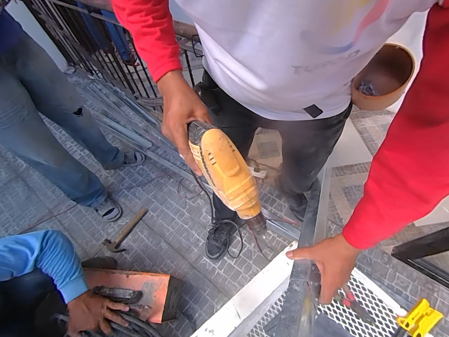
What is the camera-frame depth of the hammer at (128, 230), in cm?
117.4
